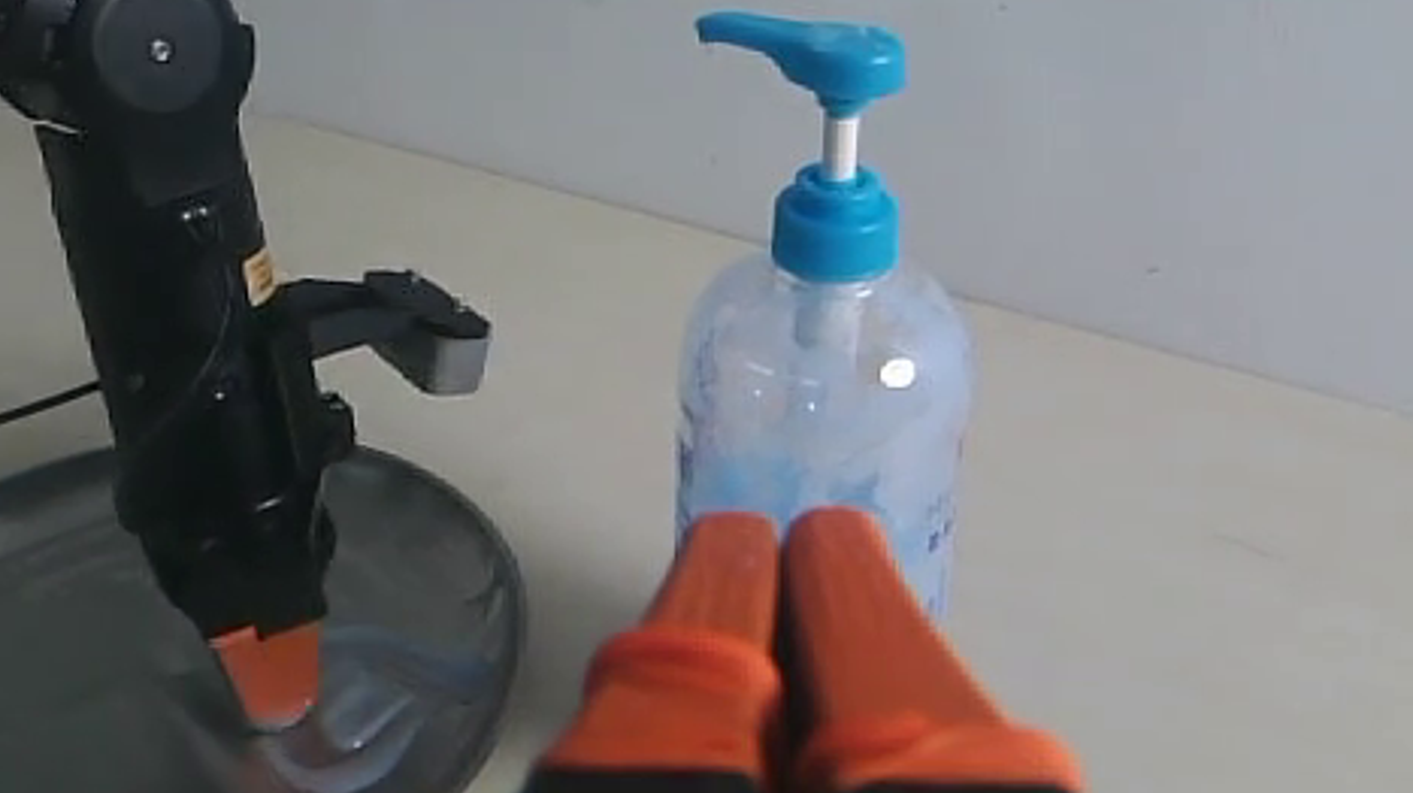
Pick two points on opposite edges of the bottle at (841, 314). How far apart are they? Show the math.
True size ≈ 7.8 cm
Opposite edges: (698, 307), (964, 320)
Size in pixels = √((964 - 698)² + (320 - 307)²) = 266 px
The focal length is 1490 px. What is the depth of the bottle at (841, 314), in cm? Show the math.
Distance from the camera = focal length × true size / size in pixels = 1490 × 7.8 / 266 = 43.7 cm
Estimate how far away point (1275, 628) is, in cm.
58.5
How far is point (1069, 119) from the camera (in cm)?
73.6
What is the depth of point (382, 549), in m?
0.59
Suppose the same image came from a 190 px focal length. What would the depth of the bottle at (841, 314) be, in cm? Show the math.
Distance from the camera = focal length × true size / size in pixels = 190 × 7.8 / 266 = 5.6 cm
